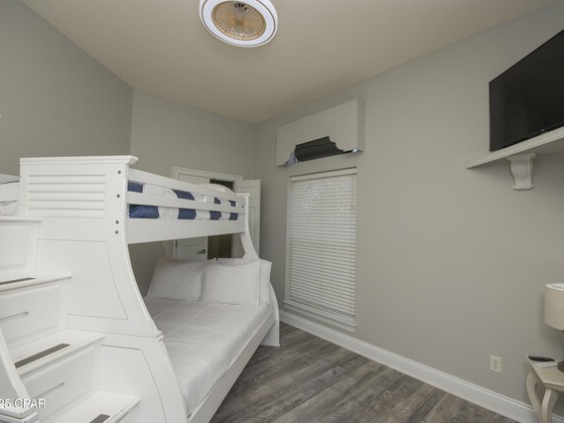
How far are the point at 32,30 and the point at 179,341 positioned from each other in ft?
7.84

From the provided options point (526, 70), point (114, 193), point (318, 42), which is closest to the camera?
point (114, 193)

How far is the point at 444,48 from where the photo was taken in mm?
2241

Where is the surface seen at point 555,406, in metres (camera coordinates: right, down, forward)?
(1.73, 1.23, 1.69)

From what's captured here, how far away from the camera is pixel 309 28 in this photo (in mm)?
2064

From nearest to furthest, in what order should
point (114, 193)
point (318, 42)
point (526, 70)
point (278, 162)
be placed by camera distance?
point (114, 193) → point (526, 70) → point (318, 42) → point (278, 162)

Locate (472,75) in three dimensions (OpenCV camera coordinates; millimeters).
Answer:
(1458, -1037, 2078)

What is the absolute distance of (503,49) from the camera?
1.93 meters

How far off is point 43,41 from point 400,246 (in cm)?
327

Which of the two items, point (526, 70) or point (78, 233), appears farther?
point (526, 70)

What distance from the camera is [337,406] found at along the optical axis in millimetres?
1980

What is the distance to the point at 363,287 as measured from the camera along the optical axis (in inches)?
110

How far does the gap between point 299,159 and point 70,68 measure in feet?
7.57

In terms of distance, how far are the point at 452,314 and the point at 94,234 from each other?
8.09 ft

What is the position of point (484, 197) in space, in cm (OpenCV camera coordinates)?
(150, -11, 201)

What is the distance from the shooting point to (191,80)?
2.94 metres

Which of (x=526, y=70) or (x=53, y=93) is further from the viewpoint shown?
(x=53, y=93)

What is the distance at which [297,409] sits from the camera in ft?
6.38

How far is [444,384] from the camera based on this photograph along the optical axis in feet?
7.07

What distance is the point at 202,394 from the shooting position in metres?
1.46

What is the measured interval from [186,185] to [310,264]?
202 cm

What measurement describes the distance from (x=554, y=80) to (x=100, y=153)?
3493 millimetres

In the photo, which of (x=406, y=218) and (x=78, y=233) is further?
(x=406, y=218)
